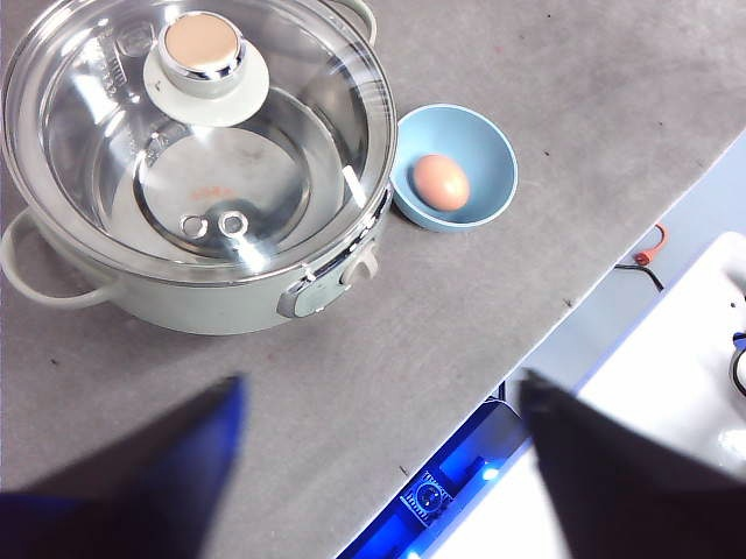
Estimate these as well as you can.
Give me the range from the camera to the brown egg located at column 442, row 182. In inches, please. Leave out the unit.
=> 18.9
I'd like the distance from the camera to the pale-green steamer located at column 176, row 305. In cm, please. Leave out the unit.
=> 33.7
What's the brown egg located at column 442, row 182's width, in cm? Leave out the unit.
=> 4.8
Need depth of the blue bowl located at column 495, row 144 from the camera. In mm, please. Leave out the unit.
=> 474
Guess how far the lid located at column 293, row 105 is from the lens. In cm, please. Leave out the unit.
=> 45.6
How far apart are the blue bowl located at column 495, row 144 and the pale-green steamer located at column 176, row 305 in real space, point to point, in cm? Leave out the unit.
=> 30.2
